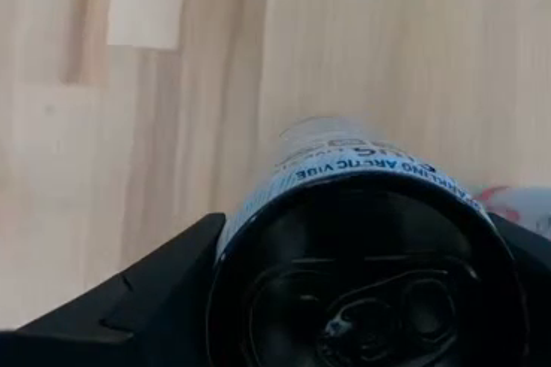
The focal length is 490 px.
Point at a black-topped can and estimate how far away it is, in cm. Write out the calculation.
Location: (362, 288)
Endpoints: (215, 267), (514, 267)
Span in pixels = 514 - 215 = 299 px
Real span ≈ 5.0 cm
Distance = focal length * real span / span in pixels = 490 * 5.0 / 299 = 8.2 cm
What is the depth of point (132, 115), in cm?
28.6
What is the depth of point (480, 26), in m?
0.265
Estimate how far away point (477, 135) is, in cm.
26.1
